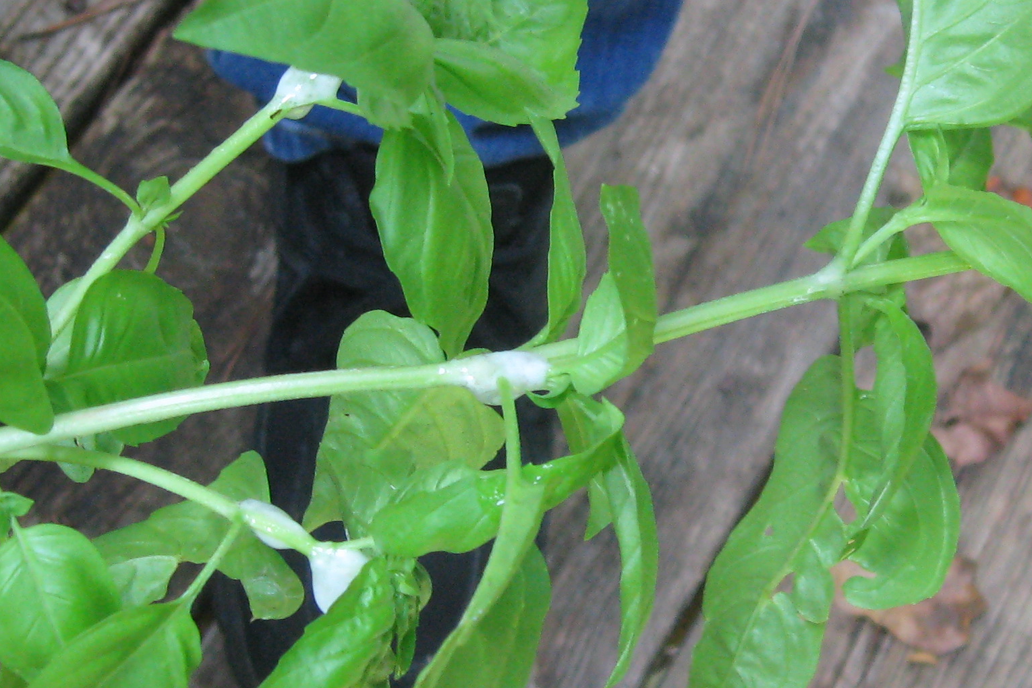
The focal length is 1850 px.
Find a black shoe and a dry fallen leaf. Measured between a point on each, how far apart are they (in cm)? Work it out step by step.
Black shoe: pixel (315, 332), depth: about 63.2 cm
Dry fallen leaf: pixel (928, 614), depth: about 67.5 cm
Difference in the image plane: about 23.7 cm
Depth difference = 67.5 - 63.2 = 4.3 cm
Distance = sqrt(difference in the image plane^2 + depth difference^2) = sqrt(23.7^2 + 4.3^2) = 24.1 cm
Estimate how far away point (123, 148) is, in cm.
67.1
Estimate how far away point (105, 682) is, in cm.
34.2
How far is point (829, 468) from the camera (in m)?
0.413
